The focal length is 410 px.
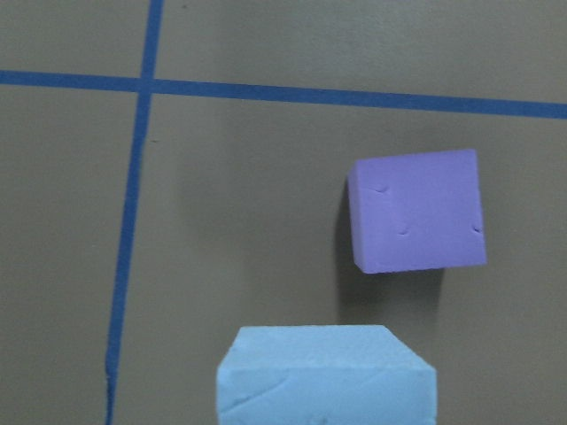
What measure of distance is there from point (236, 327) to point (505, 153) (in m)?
0.210

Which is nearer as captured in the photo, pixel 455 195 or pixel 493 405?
pixel 455 195

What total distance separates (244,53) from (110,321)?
20.7cm

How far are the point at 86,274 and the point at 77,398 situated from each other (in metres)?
0.086

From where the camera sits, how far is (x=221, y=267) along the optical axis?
0.276 metres

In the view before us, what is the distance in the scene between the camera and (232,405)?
0.110 meters

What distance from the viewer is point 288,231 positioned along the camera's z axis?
0.274 metres

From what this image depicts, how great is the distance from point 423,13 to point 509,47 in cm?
6.1

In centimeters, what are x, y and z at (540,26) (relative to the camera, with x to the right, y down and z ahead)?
(16.8, -12.1, 26.5)

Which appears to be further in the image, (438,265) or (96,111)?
(96,111)

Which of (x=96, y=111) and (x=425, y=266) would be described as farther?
(x=96, y=111)

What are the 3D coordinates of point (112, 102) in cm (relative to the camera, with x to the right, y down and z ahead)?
(-12.0, -7.6, 28.6)

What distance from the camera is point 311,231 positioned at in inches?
10.73

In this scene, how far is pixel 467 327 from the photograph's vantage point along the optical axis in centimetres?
26.4

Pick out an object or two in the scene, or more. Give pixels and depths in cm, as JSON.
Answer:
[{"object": "blue block", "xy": [327, 376], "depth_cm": 11.2}, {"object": "purple block", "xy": [416, 212], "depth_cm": 20.9}]

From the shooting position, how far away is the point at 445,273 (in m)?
0.266

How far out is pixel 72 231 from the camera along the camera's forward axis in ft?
0.943

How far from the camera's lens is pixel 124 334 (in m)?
0.281
